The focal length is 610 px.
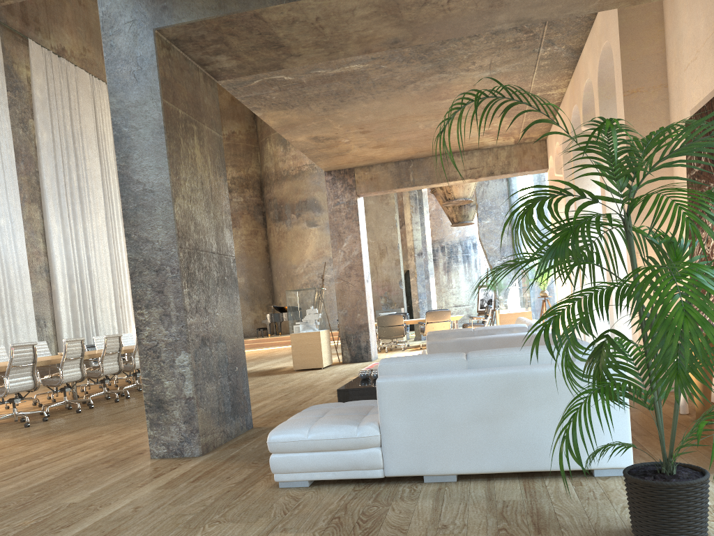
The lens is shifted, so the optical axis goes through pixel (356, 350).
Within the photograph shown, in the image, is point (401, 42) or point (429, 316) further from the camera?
point (429, 316)

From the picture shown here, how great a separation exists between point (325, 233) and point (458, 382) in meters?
23.3

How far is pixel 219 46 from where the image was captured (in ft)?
16.3

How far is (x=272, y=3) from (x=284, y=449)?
10.5 feet

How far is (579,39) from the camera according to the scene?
22.8 feet

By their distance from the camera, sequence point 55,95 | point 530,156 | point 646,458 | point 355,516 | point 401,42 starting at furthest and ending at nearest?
point 55,95 > point 530,156 > point 401,42 > point 646,458 > point 355,516

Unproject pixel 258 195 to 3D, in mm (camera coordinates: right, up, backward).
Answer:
(-4504, 7077, -27972)

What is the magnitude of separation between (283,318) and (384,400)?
21.9 meters

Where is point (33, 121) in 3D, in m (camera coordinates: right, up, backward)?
(-8.29, 5.88, -15.68)

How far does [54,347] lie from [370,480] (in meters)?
14.5

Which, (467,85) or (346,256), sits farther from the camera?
(346,256)

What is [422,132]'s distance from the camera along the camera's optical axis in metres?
10.1

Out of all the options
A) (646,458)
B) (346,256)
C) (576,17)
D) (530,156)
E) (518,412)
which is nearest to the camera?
(518,412)

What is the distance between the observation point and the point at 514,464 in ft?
11.1

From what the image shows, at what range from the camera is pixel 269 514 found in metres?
3.22

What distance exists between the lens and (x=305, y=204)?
26035 mm

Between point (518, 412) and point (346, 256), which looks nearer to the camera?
point (518, 412)

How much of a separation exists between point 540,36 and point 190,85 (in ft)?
13.1

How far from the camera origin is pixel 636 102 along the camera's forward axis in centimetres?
558

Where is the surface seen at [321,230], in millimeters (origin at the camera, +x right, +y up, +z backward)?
(-1496, 5107, -26040)

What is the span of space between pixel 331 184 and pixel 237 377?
295 inches

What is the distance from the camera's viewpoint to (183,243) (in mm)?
4784

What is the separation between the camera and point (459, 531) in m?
2.72
